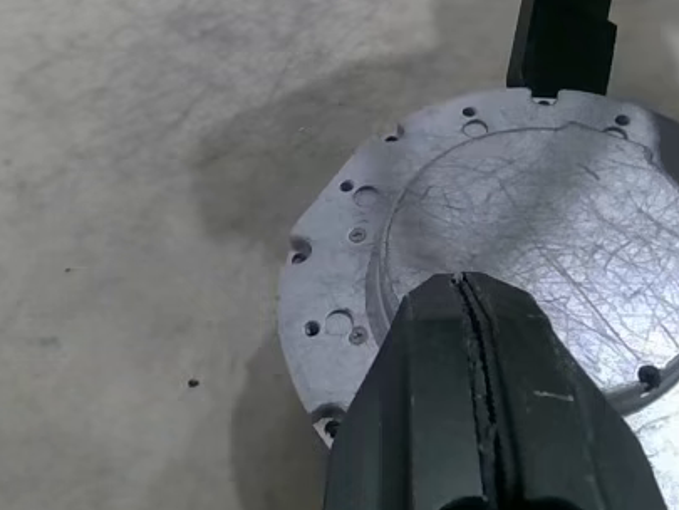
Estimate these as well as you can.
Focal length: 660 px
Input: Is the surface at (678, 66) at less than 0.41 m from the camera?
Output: yes
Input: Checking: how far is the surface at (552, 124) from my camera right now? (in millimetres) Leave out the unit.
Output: 128
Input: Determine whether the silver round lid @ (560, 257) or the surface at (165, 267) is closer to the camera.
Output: silver round lid @ (560, 257)
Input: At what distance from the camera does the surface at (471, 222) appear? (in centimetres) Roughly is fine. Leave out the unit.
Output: 12
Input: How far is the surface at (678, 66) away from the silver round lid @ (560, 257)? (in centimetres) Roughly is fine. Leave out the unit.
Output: 11
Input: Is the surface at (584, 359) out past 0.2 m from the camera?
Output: no
